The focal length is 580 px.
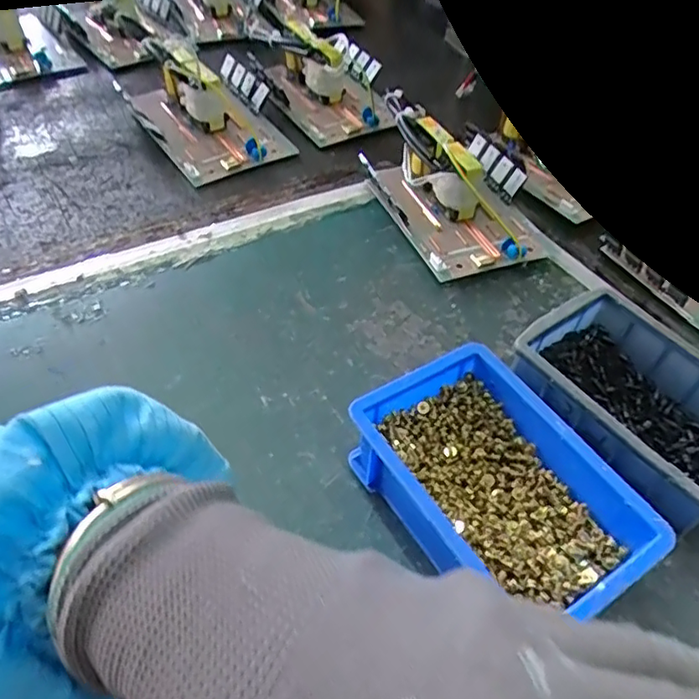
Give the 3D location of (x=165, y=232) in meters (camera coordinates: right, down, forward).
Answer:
(-0.156, -0.099, 0.495)

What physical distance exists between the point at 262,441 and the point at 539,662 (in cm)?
24.8

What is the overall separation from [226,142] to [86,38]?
36.1 cm

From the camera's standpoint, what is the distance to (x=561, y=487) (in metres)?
0.32

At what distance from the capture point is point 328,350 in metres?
0.41

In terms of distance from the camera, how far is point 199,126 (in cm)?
59.8

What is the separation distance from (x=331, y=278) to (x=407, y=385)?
0.16 m

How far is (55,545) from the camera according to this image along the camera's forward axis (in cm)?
15.4

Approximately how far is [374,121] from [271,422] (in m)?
0.40

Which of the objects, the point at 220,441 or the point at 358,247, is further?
the point at 358,247

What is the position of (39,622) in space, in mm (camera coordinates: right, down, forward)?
(-81, 71, 152)

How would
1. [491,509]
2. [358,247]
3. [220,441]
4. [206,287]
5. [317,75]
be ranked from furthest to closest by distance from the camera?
[317,75]
[358,247]
[206,287]
[220,441]
[491,509]

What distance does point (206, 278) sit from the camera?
1.490 feet

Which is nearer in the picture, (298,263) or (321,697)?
(321,697)

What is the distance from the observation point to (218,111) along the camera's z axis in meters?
0.60

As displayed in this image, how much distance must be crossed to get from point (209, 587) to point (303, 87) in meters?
0.65

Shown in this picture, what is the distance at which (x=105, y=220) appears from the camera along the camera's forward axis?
0.50m

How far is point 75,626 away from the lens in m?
0.14

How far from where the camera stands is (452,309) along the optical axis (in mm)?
451

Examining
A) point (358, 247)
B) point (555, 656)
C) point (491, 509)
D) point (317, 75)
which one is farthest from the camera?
point (317, 75)

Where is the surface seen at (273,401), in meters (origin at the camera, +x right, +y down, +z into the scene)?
(-0.049, 0.034, 0.380)

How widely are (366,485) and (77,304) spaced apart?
0.25 meters

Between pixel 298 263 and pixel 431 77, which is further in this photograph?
pixel 431 77
